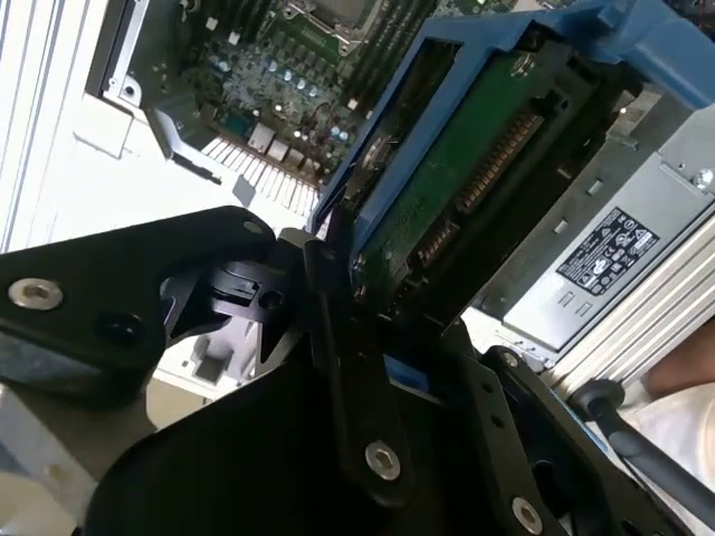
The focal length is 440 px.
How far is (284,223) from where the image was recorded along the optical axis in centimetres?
32.1

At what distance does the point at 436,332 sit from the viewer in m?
0.113

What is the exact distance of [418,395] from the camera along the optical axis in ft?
0.319

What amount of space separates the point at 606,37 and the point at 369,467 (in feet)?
0.286

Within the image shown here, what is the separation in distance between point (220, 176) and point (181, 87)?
0.370 feet

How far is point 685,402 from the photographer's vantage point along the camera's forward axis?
74.4 centimetres

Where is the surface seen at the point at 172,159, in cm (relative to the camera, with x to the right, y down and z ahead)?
(-13.0, -7.6, 31.4)

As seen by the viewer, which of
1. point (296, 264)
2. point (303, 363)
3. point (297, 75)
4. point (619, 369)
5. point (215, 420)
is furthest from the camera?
point (619, 369)

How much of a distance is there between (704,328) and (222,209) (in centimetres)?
92.7

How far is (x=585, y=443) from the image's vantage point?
0.098m

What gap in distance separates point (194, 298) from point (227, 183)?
233mm

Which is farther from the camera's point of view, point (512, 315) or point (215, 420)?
point (512, 315)

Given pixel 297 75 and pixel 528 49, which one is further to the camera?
pixel 297 75

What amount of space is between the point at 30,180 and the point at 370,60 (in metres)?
0.387

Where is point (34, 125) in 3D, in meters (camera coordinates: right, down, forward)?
(-0.328, -0.143, 0.447)

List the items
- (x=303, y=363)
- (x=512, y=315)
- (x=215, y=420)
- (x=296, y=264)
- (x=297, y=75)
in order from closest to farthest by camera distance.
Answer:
(x=215, y=420), (x=303, y=363), (x=296, y=264), (x=512, y=315), (x=297, y=75)

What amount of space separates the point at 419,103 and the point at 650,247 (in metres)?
0.287

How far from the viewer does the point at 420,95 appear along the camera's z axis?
148 millimetres

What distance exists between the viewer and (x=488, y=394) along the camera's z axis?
95 millimetres

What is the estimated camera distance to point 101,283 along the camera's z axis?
0.244ft

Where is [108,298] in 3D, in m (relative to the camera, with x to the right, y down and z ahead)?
(-0.041, 0.005, 0.072)

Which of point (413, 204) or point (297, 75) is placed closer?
point (413, 204)

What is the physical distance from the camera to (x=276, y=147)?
41.8 centimetres
